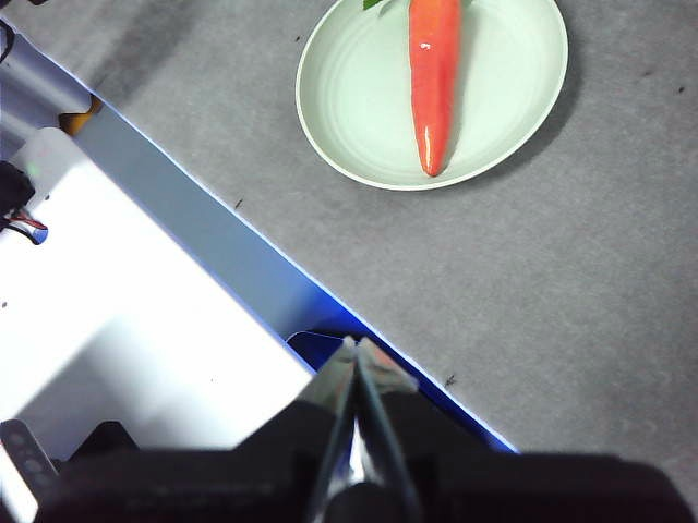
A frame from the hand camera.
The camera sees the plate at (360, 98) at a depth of 40 cm.
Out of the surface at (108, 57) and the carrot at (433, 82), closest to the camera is the carrot at (433, 82).
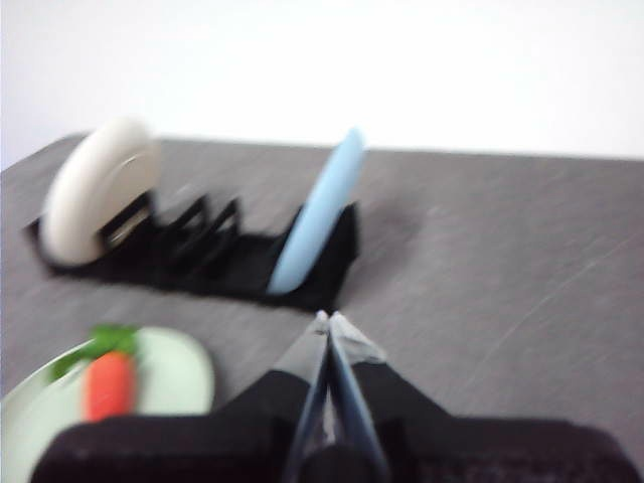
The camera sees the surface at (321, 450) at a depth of 8 cm.
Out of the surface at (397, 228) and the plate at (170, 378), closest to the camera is the plate at (170, 378).
